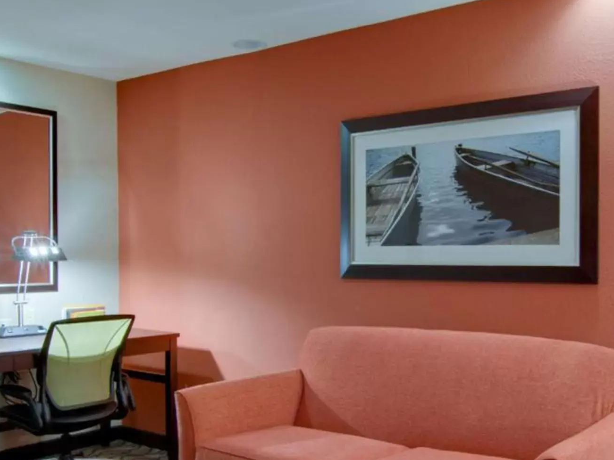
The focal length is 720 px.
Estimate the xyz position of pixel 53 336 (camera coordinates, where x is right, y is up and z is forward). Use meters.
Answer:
(-1.17, -0.50, 3.53)

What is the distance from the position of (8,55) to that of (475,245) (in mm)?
2894

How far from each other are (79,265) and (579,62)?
322 cm

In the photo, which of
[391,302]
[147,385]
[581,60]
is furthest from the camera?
[147,385]

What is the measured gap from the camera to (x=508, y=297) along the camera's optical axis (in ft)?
9.87

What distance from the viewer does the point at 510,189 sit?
301cm

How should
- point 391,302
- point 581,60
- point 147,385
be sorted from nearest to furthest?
point 581,60 → point 391,302 → point 147,385

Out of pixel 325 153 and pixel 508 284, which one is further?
pixel 325 153

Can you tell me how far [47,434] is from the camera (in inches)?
144

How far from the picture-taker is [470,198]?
315cm

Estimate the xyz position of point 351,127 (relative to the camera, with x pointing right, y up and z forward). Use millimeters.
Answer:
(231, 503, 3575)

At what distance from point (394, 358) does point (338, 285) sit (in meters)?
0.67

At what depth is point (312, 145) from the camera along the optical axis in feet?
12.4

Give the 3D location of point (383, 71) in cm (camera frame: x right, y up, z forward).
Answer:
(38, 76, 350)

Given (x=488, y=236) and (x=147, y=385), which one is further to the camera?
(x=147, y=385)

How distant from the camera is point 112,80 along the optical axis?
4.91 m

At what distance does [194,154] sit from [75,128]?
2.72 feet

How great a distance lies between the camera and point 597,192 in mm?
2754

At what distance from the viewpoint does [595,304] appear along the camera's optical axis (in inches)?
108

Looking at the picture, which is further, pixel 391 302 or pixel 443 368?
pixel 391 302

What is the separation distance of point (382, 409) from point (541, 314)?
0.79 m

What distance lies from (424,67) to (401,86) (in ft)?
0.48

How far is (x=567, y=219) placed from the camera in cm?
284
